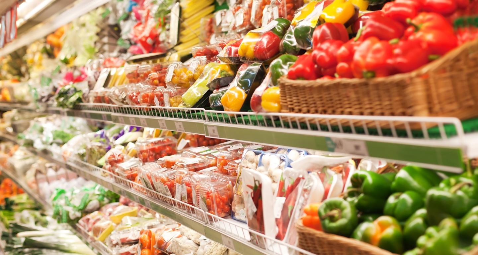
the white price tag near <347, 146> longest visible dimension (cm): 6.5
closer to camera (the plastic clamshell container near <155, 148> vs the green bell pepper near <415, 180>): green bell pepper
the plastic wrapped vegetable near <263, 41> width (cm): 7.3
